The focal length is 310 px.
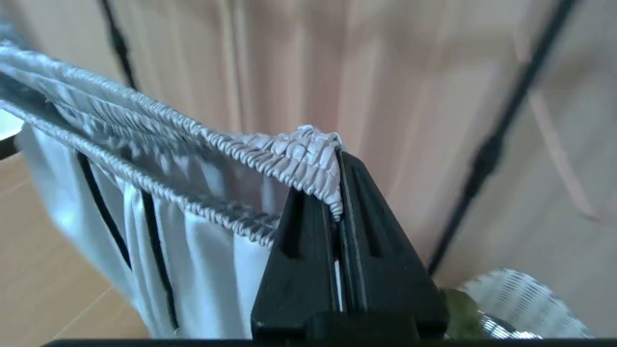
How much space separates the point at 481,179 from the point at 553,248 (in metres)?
0.623

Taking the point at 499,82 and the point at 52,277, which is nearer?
the point at 499,82

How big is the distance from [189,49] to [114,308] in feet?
2.673

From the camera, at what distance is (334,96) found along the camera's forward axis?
0.764 metres

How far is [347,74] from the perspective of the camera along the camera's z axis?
0.727m

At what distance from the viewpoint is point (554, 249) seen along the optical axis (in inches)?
32.72

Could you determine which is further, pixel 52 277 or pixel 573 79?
pixel 52 277

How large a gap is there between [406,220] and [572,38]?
22.78 inches

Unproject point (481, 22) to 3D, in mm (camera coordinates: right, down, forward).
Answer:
(314, -278, 560)

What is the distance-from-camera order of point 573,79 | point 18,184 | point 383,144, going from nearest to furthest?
point 573,79 < point 383,144 < point 18,184

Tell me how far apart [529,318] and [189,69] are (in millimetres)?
982

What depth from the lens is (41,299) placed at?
3.218ft

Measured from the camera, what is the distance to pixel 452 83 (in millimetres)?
650

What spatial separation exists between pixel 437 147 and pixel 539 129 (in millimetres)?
205

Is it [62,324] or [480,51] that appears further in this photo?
[62,324]

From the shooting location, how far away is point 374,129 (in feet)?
2.575

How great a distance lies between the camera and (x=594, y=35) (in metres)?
0.529

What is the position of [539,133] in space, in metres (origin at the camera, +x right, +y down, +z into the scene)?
(0.489, -0.090, 0.656)

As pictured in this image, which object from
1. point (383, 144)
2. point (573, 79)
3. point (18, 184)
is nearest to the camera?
point (573, 79)

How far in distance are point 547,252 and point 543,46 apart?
2.466 feet

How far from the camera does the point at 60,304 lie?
97.0 cm

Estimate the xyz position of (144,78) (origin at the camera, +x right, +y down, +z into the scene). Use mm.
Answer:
(-502, -297, 943)

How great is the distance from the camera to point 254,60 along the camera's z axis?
763mm
